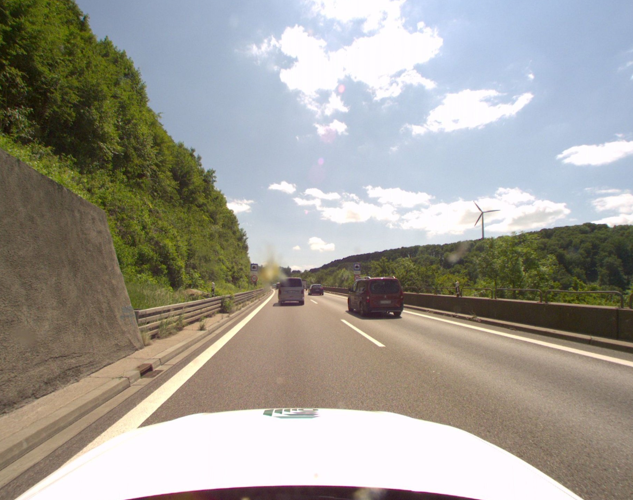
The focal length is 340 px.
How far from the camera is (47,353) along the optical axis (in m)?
4.16

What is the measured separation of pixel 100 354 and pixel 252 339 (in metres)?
4.17

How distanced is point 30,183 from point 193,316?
280 inches

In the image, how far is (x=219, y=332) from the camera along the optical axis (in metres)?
10.2

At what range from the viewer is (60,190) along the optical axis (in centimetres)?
562

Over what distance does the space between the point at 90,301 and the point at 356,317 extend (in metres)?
11.2

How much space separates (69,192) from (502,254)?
23.2m

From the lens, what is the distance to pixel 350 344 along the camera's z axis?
810 cm

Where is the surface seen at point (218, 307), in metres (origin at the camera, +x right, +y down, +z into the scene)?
(-4.66, 2.67, 15.28)

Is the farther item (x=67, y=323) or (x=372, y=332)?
(x=372, y=332)

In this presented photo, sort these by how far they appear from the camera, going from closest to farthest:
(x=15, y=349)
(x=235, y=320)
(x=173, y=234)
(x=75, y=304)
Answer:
1. (x=15, y=349)
2. (x=75, y=304)
3. (x=235, y=320)
4. (x=173, y=234)

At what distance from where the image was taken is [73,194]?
600cm

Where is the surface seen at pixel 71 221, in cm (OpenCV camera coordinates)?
(-438, -49, 569)

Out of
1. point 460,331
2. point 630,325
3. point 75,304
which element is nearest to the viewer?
point 75,304

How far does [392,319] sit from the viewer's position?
46.1 feet

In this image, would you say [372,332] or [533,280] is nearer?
[372,332]

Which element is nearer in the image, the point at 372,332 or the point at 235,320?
the point at 372,332

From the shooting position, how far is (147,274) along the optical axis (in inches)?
596

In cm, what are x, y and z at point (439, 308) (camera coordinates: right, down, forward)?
(613, 299, 1766)

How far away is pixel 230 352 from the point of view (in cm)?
707

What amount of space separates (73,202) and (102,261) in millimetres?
1197

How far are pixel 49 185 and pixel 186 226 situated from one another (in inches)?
852

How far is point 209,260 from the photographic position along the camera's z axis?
90.4ft
